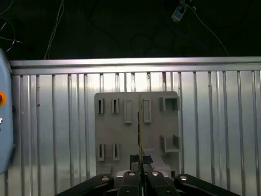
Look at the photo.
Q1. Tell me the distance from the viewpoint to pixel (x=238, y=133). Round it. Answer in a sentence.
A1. The depth of pixel (x=238, y=133) is 16 inches.

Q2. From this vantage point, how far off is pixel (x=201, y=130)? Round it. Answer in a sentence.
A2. The z-distance from the camera to pixel (x=201, y=130) is 16 inches.

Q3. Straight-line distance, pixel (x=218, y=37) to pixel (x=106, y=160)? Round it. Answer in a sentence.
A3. The segment joining pixel (x=218, y=37) and pixel (x=106, y=160) has a length of 52 inches.

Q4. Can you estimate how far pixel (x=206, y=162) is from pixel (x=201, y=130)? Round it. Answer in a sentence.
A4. As the crow flies, pixel (x=201, y=130) to pixel (x=206, y=162) is 3 inches.

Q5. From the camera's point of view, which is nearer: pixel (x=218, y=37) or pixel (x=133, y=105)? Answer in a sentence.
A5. Of pixel (x=218, y=37) and pixel (x=133, y=105), the lower depth value goes to pixel (x=133, y=105).

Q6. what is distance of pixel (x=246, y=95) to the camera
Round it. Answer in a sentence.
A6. The camera sees pixel (x=246, y=95) at a depth of 16 inches.

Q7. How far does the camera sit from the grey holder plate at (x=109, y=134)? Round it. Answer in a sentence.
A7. The grey holder plate at (x=109, y=134) appears at a camera distance of 16 inches.

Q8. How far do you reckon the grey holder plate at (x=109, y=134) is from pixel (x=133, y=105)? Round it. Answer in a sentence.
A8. The straight-line distance between the grey holder plate at (x=109, y=134) and pixel (x=133, y=105) is 4 inches.

